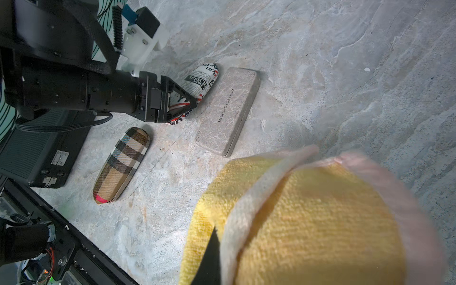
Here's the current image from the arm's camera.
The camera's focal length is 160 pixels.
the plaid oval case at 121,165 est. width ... 6cm
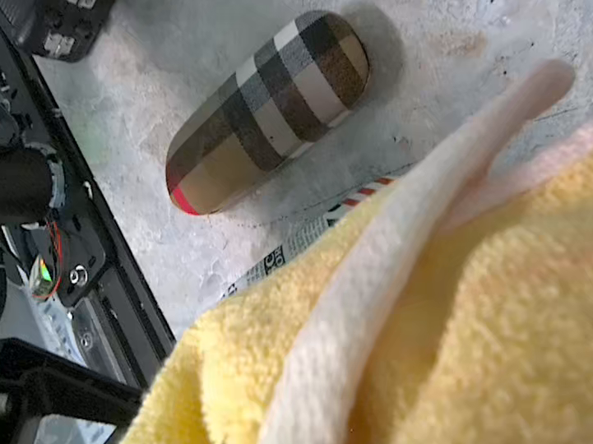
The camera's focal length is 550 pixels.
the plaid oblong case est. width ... 6cm
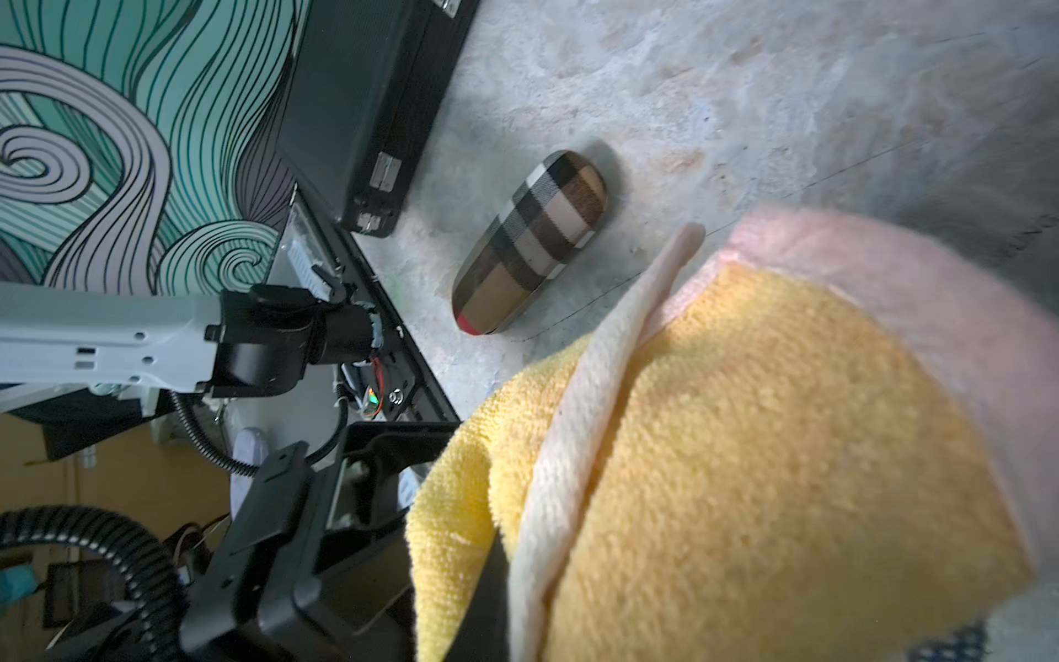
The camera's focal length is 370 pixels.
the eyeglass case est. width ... 6cm
